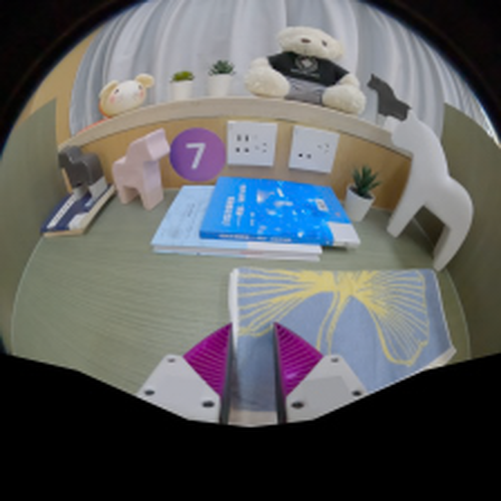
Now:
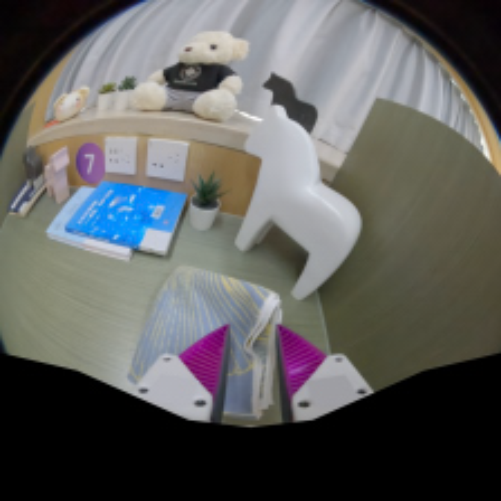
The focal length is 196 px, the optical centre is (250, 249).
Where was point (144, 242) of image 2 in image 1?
[336, 237]
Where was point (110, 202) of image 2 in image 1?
[255, 197]
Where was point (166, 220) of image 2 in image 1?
[337, 212]
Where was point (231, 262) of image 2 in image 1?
[395, 248]
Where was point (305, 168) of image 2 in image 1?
[442, 164]
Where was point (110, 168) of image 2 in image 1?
[236, 160]
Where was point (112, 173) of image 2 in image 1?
[239, 165]
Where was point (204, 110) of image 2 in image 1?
[345, 103]
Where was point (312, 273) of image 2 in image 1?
[451, 245]
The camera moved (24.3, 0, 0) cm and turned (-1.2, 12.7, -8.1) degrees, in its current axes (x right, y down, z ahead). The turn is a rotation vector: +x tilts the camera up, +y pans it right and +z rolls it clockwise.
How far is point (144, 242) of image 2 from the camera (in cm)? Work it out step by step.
Match in image 1: (336, 237)
Lens distortion: too large to triangulate
Depth ~ 29.2 cm
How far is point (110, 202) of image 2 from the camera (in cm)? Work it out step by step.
Match in image 1: (255, 197)
Lens distortion: too large to triangulate
Depth ~ 32.1 cm
